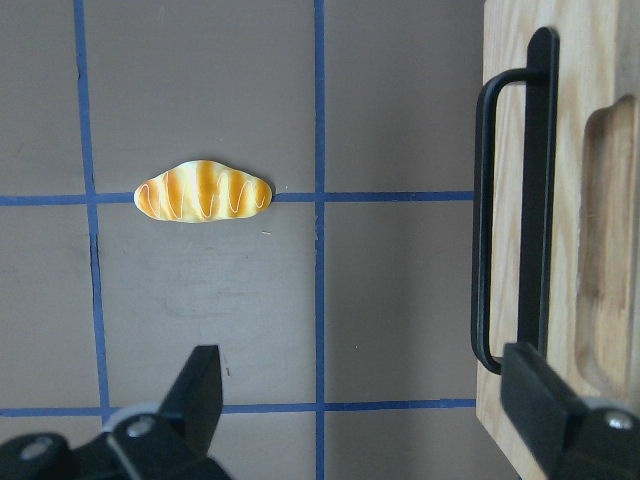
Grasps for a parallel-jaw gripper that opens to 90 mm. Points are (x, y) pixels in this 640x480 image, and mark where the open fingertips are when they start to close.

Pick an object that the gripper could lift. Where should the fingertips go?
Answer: [[199, 149], [210, 230]]

